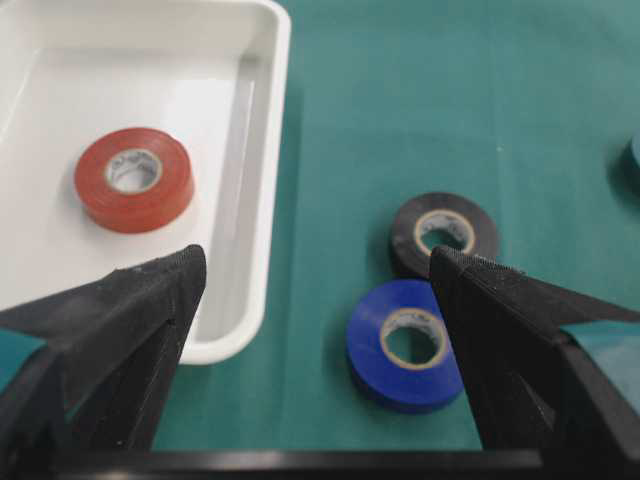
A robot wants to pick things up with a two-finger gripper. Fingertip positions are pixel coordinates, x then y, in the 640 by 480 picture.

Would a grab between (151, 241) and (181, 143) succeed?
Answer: Yes

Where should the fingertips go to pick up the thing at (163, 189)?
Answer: [[70, 207], [203, 167]]

